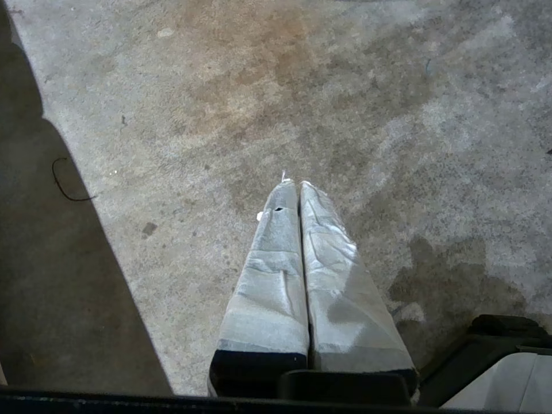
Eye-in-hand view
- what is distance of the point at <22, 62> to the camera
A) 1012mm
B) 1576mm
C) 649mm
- C) 649mm
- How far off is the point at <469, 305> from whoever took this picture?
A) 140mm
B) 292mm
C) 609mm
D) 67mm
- C) 609mm
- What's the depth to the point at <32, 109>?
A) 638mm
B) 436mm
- A) 638mm
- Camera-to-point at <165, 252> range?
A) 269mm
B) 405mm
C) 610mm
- C) 610mm
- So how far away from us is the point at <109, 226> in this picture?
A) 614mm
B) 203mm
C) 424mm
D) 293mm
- A) 614mm
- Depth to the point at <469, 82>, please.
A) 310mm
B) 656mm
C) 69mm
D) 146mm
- B) 656mm
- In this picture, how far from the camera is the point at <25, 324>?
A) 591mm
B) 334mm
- A) 591mm
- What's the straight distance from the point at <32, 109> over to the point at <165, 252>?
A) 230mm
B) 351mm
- B) 351mm
